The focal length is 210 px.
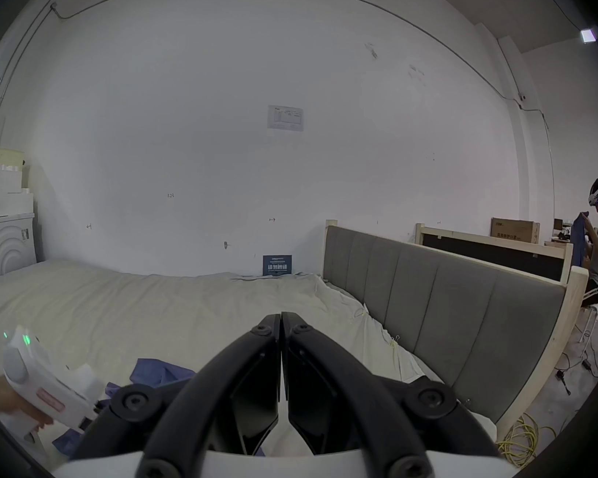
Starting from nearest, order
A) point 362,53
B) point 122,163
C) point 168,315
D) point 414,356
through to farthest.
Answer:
point 414,356, point 168,315, point 122,163, point 362,53

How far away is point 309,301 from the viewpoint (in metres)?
0.84

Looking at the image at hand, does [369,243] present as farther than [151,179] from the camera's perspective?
No

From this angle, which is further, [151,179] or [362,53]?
[362,53]

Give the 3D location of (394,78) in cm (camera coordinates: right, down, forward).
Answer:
(85.2, -134.6, 129.8)

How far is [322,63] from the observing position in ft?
3.71

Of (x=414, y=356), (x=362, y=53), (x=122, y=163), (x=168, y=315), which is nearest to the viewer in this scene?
(x=414, y=356)

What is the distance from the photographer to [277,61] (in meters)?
1.05

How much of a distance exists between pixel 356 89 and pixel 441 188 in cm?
113.3

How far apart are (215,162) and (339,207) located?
819 mm

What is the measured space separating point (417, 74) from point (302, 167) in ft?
5.27

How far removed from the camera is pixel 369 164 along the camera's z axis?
1.34 meters

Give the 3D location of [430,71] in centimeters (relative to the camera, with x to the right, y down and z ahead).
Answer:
(142.2, -169.6, 139.4)

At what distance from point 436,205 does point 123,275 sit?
7.803 ft

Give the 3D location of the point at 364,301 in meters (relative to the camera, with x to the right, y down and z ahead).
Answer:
(0.253, 0.244, 0.763)

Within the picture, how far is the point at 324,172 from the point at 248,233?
603 mm

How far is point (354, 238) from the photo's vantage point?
89.0 cm

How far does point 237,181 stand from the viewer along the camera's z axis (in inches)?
44.57

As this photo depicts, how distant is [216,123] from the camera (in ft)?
3.40

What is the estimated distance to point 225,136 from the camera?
1.06 metres

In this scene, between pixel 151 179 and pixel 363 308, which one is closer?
pixel 363 308

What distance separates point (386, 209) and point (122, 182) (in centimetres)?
179.0

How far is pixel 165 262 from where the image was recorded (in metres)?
1.08
